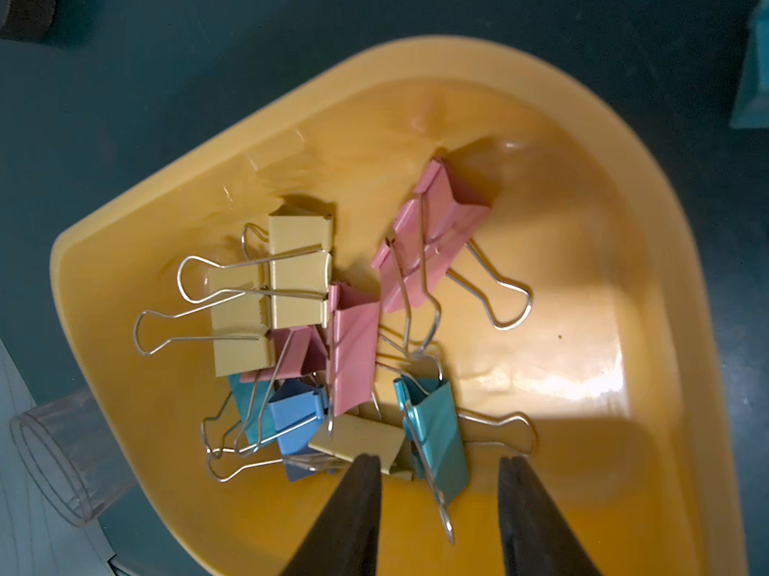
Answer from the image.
fingertips → the teal clip at (434, 420)	2.2 in
